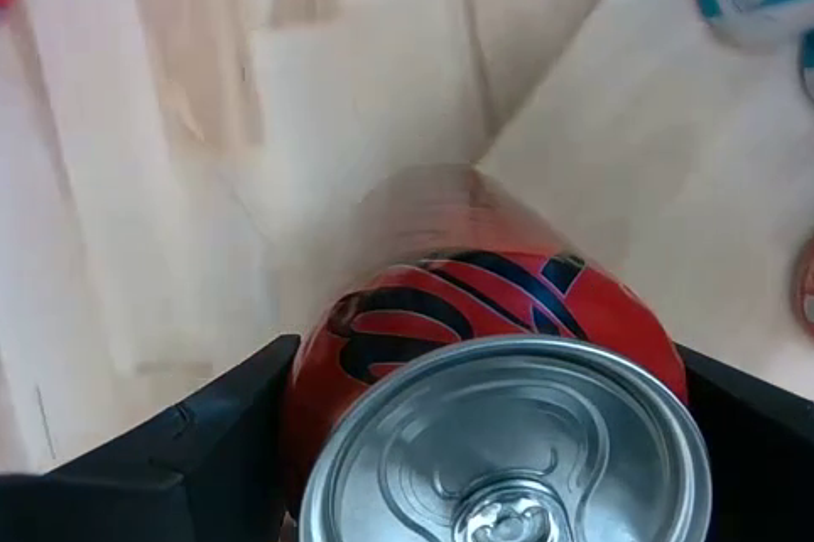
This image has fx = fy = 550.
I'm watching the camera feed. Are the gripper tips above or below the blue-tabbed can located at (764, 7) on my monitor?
Below.
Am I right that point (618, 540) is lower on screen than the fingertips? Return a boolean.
True.
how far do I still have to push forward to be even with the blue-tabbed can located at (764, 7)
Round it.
Approx. 4 in.
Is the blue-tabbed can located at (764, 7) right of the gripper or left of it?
Right!
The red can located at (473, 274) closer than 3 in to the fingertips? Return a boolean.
True
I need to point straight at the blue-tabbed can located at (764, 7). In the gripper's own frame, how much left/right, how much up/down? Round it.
4 in right; 3 in up.
